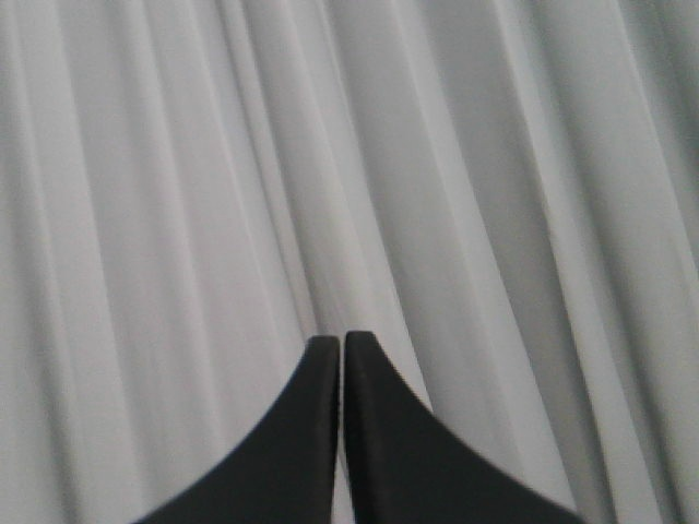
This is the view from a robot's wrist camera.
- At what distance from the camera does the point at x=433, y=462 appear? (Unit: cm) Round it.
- Looks like 7 cm.
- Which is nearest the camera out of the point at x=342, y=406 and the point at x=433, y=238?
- Going with the point at x=342, y=406.
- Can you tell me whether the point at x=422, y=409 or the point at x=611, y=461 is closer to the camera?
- The point at x=422, y=409 is closer to the camera.
